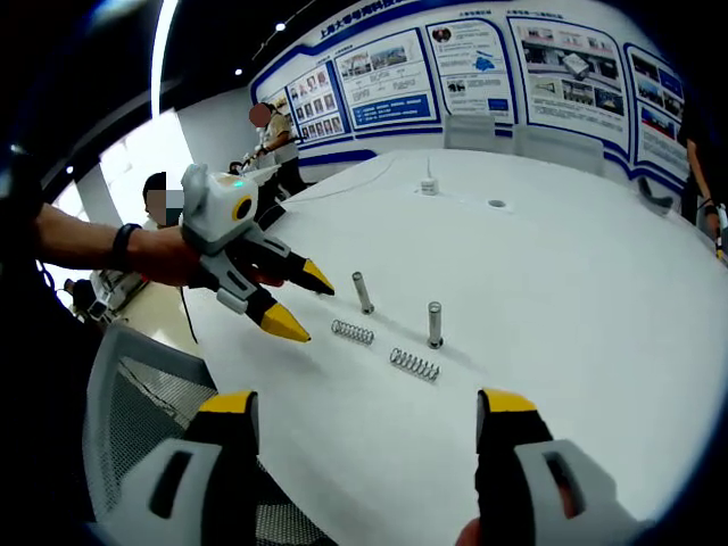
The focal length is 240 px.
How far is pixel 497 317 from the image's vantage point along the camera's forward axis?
24.6 centimetres

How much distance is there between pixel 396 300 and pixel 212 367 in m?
0.282

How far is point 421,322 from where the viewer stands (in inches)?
10.61

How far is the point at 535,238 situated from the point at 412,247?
0.731 feet

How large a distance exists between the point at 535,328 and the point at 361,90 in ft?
9.610

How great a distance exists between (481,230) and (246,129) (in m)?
5.029

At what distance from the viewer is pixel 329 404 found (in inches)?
8.41

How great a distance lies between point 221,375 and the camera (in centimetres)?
26.3

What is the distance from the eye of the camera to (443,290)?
30.0 cm

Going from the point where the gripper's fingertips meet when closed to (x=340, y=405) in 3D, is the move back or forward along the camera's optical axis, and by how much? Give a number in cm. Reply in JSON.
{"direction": "forward", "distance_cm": 8.5}

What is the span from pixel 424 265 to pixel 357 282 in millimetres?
126

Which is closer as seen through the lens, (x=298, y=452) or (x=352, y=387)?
(x=298, y=452)

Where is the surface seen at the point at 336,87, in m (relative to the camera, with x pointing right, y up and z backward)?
(-0.405, 2.421, -2.229)

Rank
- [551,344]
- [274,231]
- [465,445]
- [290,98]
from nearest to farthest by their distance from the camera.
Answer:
[465,445] → [551,344] → [274,231] → [290,98]

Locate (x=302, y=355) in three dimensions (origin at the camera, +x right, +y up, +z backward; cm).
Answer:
(-8.0, -8.8, -26.9)

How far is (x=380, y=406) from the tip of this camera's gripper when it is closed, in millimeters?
94

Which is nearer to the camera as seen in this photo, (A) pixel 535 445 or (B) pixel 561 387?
(A) pixel 535 445

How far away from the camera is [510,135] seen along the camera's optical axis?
149.9 cm

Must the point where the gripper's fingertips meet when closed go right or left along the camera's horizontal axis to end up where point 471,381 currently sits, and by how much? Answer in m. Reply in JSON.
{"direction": "right", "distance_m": 0.093}

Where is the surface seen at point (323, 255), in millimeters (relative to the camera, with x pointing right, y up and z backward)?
(-83, 49, -435)

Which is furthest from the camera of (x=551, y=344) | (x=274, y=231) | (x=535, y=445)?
(x=274, y=231)

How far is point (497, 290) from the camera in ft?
0.906

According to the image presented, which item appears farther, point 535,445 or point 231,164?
point 231,164

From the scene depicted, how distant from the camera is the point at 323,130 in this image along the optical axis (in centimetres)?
286.1

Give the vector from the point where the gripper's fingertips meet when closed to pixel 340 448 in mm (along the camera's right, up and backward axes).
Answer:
(-29, -87, -50)

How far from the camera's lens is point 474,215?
43.1 cm

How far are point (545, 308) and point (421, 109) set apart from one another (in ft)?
7.888
